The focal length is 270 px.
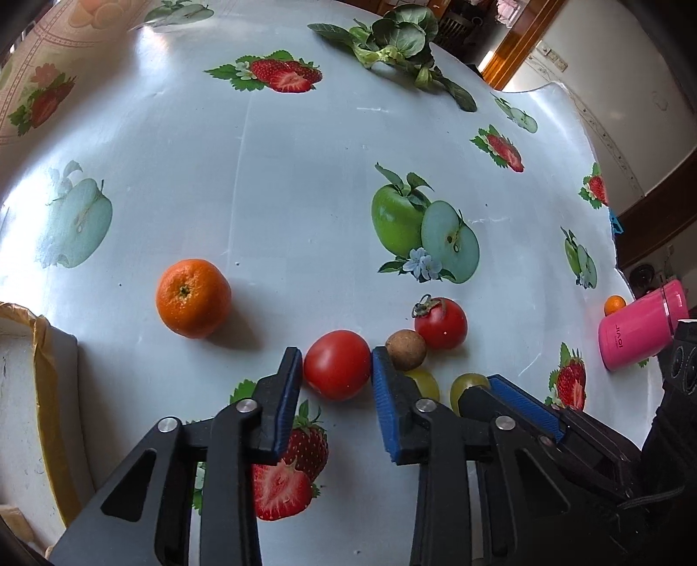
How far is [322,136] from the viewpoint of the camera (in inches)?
6.36

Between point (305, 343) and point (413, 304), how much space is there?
0.067 m

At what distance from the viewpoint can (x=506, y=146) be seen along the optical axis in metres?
0.247

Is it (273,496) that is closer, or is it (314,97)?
(273,496)

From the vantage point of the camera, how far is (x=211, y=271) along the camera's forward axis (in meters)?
0.106

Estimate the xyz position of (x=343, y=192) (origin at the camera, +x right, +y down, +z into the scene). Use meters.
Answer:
(0.005, -0.057, 0.157)

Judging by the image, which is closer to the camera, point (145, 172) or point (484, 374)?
point (145, 172)

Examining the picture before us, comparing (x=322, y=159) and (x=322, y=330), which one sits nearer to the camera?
(x=322, y=330)

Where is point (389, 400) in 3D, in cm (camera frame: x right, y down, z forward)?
(1.8, 3.8, 8.3)

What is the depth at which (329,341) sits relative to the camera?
0.376 feet

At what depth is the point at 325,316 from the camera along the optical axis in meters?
0.138

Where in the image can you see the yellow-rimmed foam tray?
[47, 392]

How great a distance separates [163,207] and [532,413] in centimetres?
23.0

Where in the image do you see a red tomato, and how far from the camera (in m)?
(336, 365), 0.109 m

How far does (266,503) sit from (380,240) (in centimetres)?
15.9

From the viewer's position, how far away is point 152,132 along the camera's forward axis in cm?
12.8

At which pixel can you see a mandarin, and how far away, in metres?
(192, 298), 0.099 metres

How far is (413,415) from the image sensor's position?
0.075 m

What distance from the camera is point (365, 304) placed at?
0.478 feet

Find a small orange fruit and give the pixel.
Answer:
(614, 303)

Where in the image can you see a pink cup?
(641, 330)

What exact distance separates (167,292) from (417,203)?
0.160 metres
